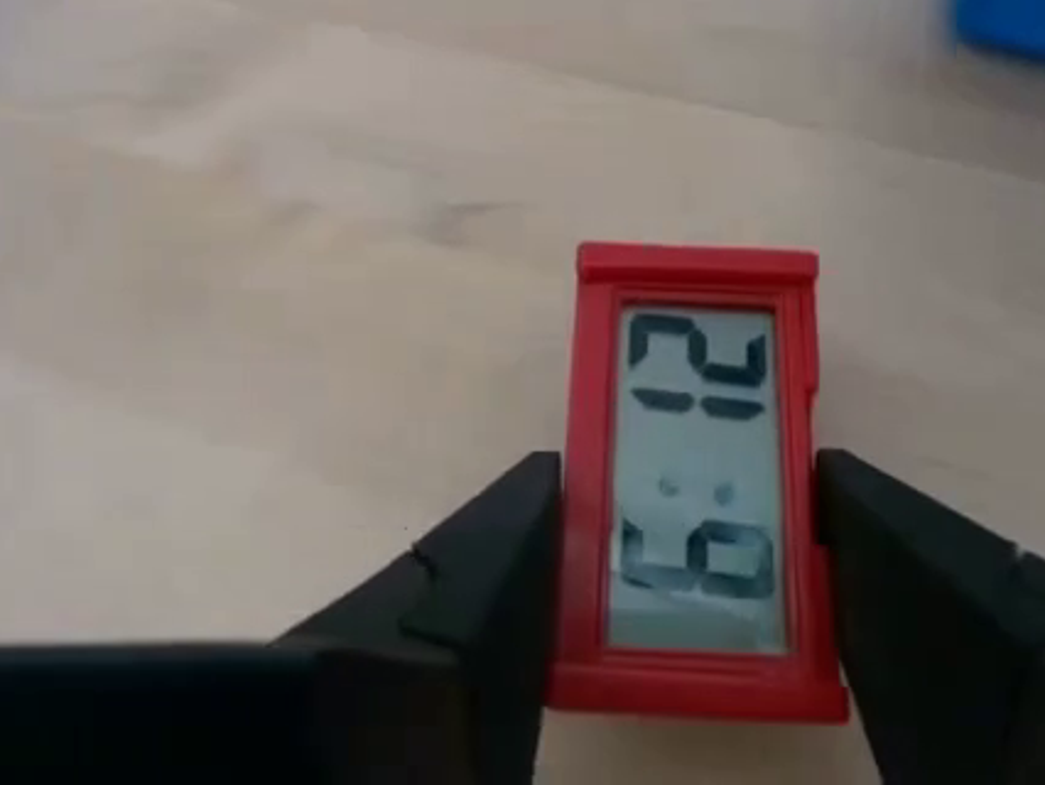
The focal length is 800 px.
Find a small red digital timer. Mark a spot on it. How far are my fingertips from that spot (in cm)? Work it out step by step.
Where the fingertips would meet: pixel (683, 482), depth: about 10.9 cm
Small red digital timer: pixel (692, 639), depth: about 9.6 cm
Forward = object depth - fingertip depth = 9.6 - 10.9 = -1.3 cm
Right of the fingertips: about 0.0 cm
Down from the fingertips: about 1.7 cm
Straight-line distance = sqrt(forward^2 + right^2 + down^2) = sqrt((-1.3)^2 + 0.0^2 + 1.7^2) = 2.1 cm
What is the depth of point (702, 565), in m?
0.099
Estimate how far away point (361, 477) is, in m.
0.134
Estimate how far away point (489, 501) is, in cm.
8.8
